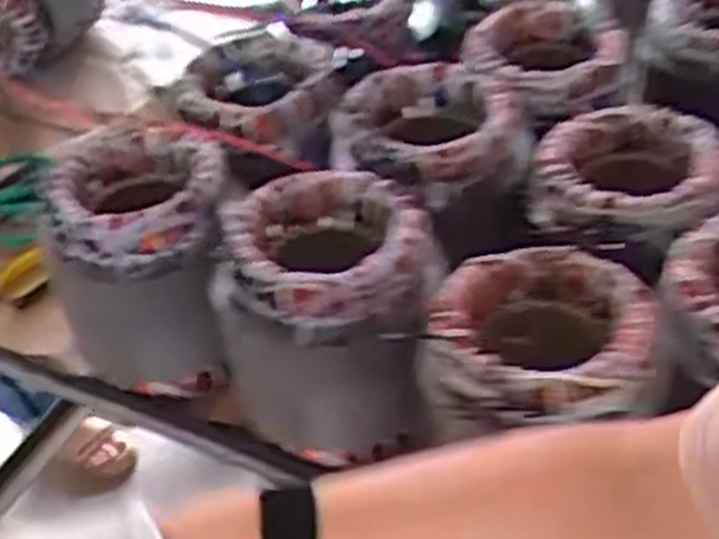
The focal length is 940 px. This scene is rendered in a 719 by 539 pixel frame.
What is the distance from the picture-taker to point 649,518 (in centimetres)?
35.9

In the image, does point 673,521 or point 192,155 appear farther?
point 192,155

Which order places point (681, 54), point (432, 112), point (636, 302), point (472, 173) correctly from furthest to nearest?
point (681, 54) > point (432, 112) > point (472, 173) > point (636, 302)

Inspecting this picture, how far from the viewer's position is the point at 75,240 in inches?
26.45

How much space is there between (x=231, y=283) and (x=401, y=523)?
29.7 cm

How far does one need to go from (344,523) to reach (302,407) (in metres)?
0.304

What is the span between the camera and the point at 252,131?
75.6cm

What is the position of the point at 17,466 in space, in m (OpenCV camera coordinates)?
(-0.706, 0.406, 1.935)

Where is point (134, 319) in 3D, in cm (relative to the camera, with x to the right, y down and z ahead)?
(-17.2, 3.8, 71.6)

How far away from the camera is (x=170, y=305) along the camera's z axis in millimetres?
705

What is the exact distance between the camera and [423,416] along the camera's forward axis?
67.5cm

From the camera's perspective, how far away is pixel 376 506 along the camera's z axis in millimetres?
355

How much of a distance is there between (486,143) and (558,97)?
0.136 meters

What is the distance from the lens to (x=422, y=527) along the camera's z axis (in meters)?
0.358

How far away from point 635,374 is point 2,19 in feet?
3.007

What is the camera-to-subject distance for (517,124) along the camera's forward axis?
2.574 ft

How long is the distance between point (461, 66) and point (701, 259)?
328mm

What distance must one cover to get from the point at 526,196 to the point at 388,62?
0.197 m

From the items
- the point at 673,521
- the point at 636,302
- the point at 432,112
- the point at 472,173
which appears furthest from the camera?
the point at 432,112

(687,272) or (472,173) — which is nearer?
(687,272)

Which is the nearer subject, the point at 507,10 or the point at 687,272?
the point at 687,272

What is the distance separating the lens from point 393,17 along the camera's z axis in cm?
102.4

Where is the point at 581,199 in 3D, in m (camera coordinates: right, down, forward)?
(0.160, -0.051, 0.683)
